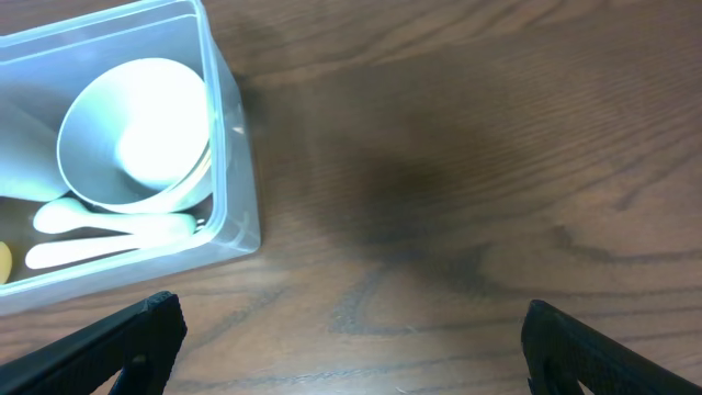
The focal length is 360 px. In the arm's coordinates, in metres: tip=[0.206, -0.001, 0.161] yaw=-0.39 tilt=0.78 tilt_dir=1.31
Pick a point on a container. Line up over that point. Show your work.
Container: at (55, 55)
Going straight down, the gripper lands at: (378, 324)
Gap right in the picture: about -0.232 m
Gap up in the picture: about 0.185 m
Picture right, in the arm's axes = (cos(yaw), sin(yaw)) = (cos(-0.39), sin(-0.39)) = (0.925, -0.380)
Picture up, in the arm's axes = (-sin(yaw), cos(yaw)) = (0.380, 0.925)
Move = gap right * picture right + gap up * picture up = -0.232 * (0.925, -0.380) + 0.185 * (0.380, 0.925) = (-0.144, 0.259) m
Goal = tip + move = (0.206, -0.001) + (-0.144, 0.259) = (0.062, 0.258) m
Length of the move = sqrt((-0.144)^2 + 0.259^2) = 0.296 m
Lined up before moving (within 0.02 m)? 0.296 >= 0.02, so no
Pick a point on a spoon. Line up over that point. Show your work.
Spoon: at (61, 215)
Going straight down, the gripper lands at: (378, 324)
Gap right in the picture: about -0.261 m
Gap up in the picture: about 0.082 m
Picture right, in the arm's axes = (cos(yaw), sin(yaw)) = (cos(-0.39), sin(-0.39)) = (0.925, -0.380)
Picture up, in the arm's axes = (-sin(yaw), cos(yaw)) = (0.380, 0.925)
Move = gap right * picture right + gap up * picture up = -0.261 * (0.925, -0.380) + 0.082 * (0.380, 0.925) = (-0.210, 0.175) m
Goal = tip + move = (0.206, -0.001) + (-0.210, 0.175) = (-0.004, 0.174) m
Length of the move = sqrt((-0.210)^2 + 0.175^2) = 0.273 m
Lined up before moving (within 0.02 m)? 0.273 >= 0.02, so no
